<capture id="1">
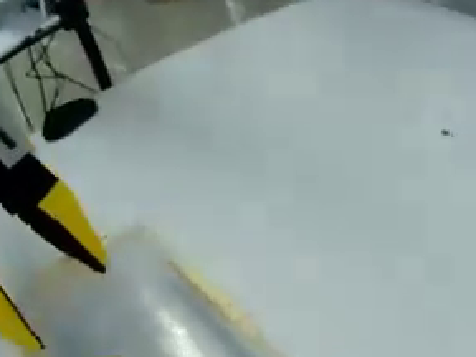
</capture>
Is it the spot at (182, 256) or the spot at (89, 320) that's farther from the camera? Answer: The spot at (182, 256).
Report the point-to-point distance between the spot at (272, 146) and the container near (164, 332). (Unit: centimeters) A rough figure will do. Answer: 22 centimeters.
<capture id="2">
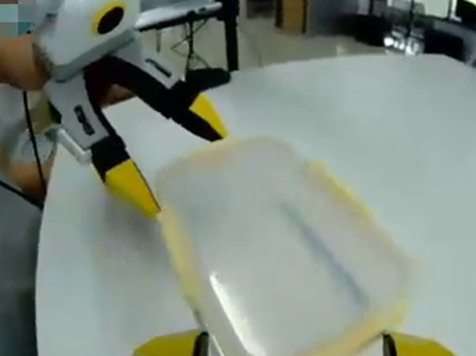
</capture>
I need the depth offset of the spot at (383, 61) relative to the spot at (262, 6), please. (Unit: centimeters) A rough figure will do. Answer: -423 centimeters.
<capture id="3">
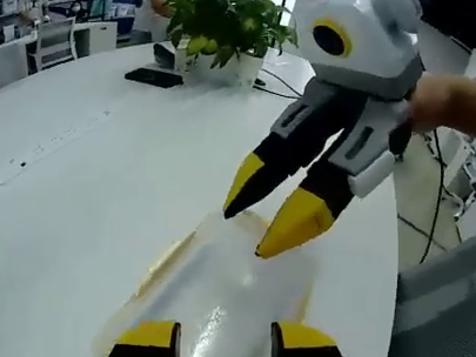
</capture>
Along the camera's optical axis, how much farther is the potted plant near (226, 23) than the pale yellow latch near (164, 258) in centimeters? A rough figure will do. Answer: 33 centimeters.
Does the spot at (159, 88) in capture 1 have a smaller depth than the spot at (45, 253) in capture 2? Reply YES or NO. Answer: NO.
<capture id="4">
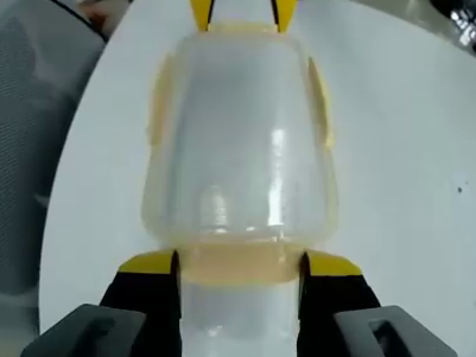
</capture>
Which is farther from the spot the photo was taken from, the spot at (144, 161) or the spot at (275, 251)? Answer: The spot at (144, 161).
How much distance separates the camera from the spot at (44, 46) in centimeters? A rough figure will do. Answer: 22 centimeters.
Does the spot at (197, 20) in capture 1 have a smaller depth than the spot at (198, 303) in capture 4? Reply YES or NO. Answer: NO.
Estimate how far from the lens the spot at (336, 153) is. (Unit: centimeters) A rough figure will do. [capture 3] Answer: 14 centimeters.
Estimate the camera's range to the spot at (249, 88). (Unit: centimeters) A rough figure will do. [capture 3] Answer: 70 centimeters.
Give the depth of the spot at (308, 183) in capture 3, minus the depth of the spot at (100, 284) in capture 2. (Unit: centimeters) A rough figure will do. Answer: -9 centimeters.
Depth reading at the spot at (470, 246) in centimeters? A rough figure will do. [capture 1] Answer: 24 centimeters.
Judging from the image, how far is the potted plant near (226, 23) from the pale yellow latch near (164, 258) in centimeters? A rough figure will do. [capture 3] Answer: 59 centimeters.
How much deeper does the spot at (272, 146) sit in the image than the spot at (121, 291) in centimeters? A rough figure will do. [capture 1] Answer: 11 centimeters.
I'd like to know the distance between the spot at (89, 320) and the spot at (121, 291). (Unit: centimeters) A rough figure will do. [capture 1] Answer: 4 centimeters.
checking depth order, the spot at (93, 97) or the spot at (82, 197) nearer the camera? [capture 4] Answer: The spot at (82, 197).
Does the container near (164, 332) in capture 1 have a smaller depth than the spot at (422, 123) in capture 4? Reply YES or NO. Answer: YES.
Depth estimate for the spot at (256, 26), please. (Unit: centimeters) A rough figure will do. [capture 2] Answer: 483 centimeters.
